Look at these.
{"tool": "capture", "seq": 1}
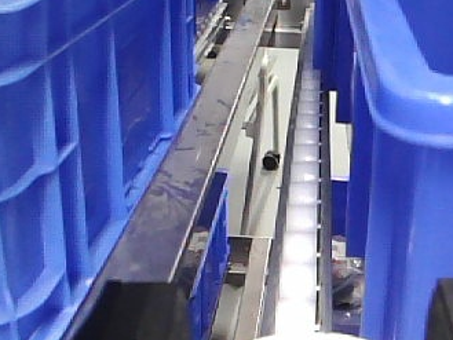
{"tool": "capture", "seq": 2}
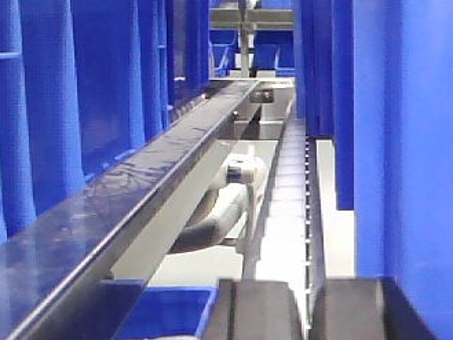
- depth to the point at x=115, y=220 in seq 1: 41.2 cm
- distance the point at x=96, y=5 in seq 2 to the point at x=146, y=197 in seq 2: 12.4 cm
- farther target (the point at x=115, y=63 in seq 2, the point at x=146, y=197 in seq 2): the point at x=115, y=63 in seq 2
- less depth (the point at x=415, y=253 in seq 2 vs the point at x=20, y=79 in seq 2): the point at x=415, y=253 in seq 2
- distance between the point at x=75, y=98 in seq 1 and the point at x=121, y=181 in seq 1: 9.5 cm
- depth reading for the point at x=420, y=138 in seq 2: 18.8 cm
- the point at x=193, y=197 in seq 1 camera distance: 44.6 cm
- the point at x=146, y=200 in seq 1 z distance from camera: 44.5 cm
